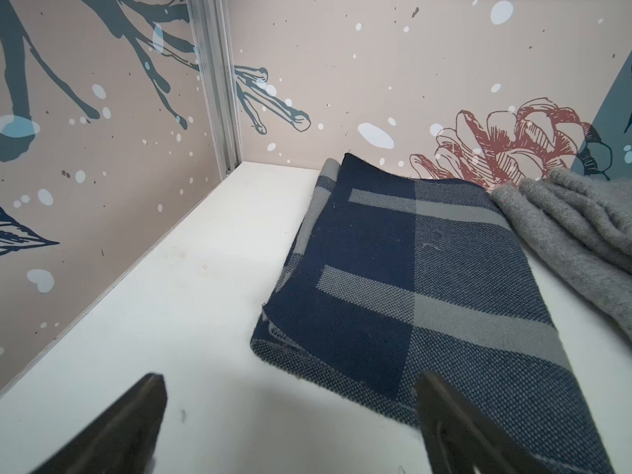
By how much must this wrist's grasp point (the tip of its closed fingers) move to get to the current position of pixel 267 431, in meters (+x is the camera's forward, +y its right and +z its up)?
(0.075, -0.023, -0.068)

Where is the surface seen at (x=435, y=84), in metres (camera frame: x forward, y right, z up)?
(0.402, 0.171, 0.208)

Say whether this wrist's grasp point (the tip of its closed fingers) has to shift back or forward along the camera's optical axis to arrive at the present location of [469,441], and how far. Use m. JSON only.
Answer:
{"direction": "back", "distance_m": 0.022}

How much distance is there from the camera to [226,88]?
43.9 cm

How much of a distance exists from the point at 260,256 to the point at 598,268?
1.007ft

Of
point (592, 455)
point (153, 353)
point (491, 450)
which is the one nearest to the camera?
point (491, 450)

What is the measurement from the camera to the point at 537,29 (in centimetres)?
35.3

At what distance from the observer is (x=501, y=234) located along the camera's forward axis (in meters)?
0.288

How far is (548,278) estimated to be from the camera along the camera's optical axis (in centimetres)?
28.4

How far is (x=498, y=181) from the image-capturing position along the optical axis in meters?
0.447

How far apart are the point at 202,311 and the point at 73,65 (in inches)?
10.10

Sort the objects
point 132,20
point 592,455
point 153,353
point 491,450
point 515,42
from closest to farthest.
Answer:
point 491,450 < point 592,455 < point 153,353 < point 132,20 < point 515,42

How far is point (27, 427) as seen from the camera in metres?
0.161

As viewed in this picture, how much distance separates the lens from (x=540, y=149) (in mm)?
420

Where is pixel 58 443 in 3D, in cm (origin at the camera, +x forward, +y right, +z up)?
(15.6, -16.4, -12.3)

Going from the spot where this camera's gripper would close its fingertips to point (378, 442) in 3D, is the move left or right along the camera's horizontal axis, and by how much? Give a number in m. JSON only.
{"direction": "right", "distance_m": 0.047}

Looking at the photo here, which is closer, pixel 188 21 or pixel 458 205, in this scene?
pixel 458 205

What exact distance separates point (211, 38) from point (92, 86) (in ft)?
0.679

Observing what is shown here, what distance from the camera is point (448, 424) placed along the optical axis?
82 millimetres

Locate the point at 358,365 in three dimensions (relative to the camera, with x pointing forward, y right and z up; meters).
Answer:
(0.193, 0.029, -0.085)

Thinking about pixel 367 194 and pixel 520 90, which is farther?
pixel 520 90

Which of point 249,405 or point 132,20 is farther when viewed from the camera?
point 132,20

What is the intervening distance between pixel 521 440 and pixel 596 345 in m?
0.120

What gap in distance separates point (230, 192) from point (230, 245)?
4.67 inches

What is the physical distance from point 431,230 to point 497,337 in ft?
0.387

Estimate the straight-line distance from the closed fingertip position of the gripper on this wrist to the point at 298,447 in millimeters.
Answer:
102

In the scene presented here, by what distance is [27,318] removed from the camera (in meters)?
0.230
